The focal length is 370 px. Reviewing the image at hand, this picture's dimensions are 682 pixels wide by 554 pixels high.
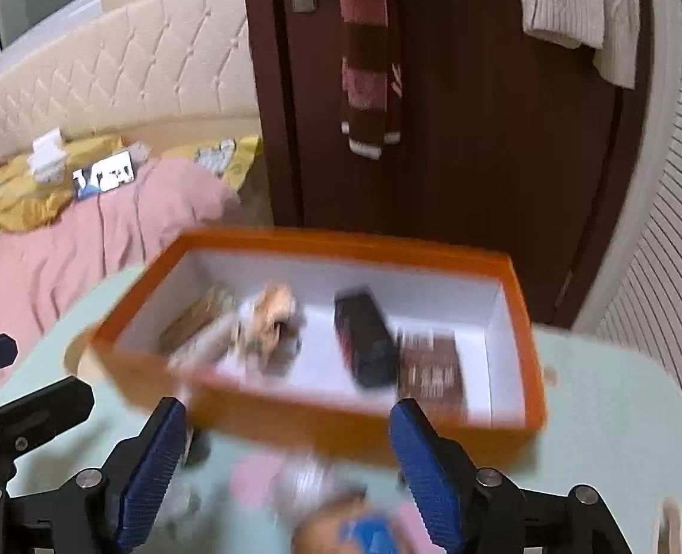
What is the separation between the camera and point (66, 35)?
24.19 inches

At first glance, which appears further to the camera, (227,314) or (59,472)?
(227,314)

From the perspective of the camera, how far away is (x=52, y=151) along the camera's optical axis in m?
0.72

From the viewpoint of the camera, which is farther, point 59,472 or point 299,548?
point 59,472

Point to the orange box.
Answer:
(346,423)

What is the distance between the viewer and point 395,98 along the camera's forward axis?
1.939ft

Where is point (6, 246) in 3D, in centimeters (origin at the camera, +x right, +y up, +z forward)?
(-73.7, 9.1, 55.9)

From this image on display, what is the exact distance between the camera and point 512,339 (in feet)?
0.64

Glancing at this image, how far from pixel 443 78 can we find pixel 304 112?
0.951 ft

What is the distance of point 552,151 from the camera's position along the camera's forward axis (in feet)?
1.97

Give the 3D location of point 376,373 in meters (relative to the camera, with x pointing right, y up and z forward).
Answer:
(0.021, -0.056, 0.208)

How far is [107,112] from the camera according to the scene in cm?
75.9

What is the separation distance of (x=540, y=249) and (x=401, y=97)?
0.44 meters

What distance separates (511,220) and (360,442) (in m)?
0.69

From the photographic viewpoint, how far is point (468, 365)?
236 mm

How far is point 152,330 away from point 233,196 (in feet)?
1.61

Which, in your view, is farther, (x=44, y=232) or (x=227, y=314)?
(x=44, y=232)

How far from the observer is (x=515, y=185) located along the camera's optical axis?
66.9cm
